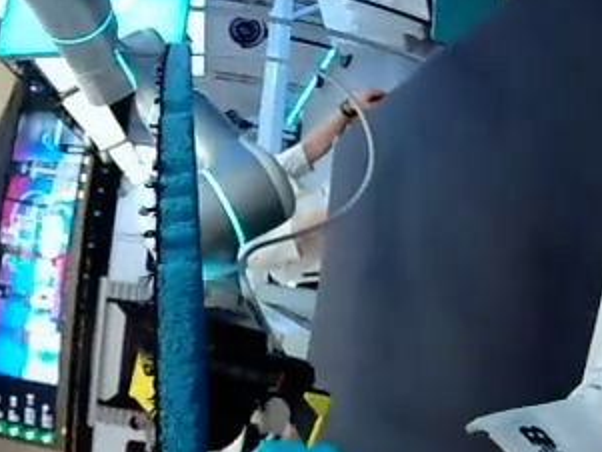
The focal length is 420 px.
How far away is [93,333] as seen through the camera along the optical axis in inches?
231.63

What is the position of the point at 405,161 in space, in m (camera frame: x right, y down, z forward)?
(0.166, -0.107, 0.656)

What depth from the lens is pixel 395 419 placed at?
1.721 feet

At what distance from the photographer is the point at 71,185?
578.9 centimetres

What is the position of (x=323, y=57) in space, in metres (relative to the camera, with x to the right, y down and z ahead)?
(0.303, -1.754, 4.162)

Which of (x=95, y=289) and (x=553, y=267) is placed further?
(x=95, y=289)

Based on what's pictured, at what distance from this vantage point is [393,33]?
1885mm

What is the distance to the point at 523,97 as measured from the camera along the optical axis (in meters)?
0.389

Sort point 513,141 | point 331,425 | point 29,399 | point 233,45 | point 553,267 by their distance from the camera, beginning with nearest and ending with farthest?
point 553,267 → point 513,141 → point 331,425 → point 233,45 → point 29,399

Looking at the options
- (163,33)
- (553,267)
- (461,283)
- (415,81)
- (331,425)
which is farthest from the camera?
(163,33)

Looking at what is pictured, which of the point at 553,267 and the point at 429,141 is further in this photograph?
the point at 429,141

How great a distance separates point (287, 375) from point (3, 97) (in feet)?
22.313

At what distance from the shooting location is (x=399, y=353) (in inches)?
22.24

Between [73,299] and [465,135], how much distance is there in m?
6.473

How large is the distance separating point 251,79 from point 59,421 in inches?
226.88

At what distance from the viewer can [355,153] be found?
0.896 meters

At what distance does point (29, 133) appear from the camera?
5.560 metres

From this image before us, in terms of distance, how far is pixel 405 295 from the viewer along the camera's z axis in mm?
588

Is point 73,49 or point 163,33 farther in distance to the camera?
point 163,33

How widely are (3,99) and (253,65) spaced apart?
12.689ft

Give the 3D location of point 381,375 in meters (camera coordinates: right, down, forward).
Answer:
(0.126, 0.214, 0.599)

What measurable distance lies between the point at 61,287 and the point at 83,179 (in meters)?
1.730

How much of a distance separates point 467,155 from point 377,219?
270 mm
